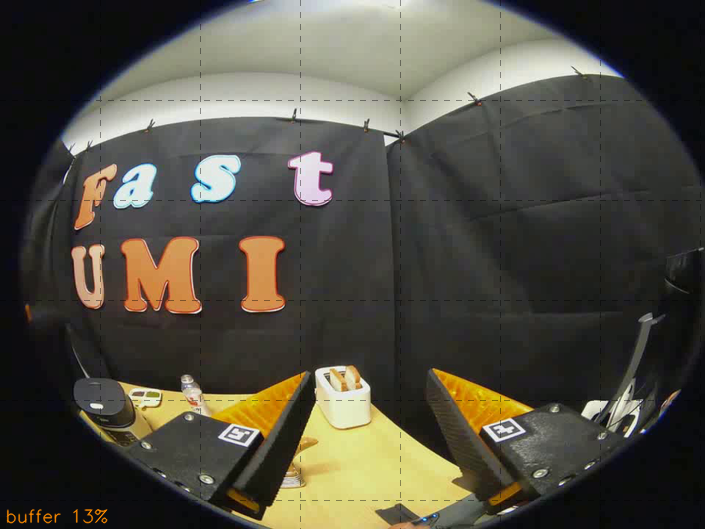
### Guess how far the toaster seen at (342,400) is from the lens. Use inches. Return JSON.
{"answer_in": 18.4}

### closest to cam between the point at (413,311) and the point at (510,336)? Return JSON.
{"answer": "point at (510,336)"}

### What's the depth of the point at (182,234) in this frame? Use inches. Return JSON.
{"answer_in": 25.6}

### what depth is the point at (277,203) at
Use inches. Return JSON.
{"answer_in": 31.1}

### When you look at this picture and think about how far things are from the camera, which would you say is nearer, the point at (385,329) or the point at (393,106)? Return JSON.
{"answer": "point at (385,329)"}

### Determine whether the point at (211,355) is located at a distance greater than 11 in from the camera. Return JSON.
{"answer": true}

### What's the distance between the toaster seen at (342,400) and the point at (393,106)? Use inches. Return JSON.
{"answer_in": 90.2}

